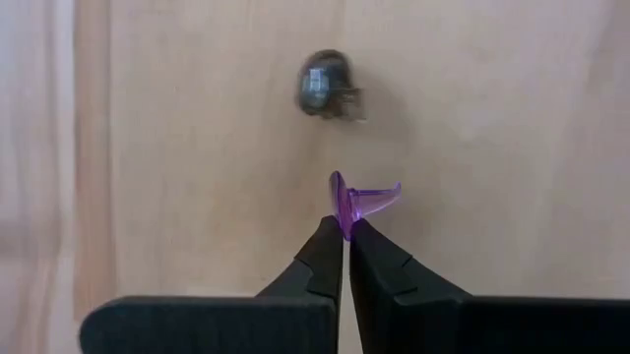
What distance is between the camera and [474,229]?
4.73 inches

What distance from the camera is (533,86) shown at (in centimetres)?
11.2

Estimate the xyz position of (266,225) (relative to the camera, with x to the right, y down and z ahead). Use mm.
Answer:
(-19, 17, 118)

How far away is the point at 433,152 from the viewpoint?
115 millimetres

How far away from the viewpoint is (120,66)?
0.107 m

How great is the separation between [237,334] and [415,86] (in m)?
0.101

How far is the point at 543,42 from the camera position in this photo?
0.358ft

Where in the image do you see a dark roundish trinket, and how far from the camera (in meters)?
[325,83], 0.105 meters

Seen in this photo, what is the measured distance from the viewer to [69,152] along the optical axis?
111 millimetres

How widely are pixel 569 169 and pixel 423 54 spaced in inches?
2.75

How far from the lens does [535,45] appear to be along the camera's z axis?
109mm

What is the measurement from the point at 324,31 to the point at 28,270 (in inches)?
5.49

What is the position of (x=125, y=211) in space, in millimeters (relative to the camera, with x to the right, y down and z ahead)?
(-70, 12, 115)

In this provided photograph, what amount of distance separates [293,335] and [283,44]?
9.6 centimetres

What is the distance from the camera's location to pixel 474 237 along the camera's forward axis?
121mm
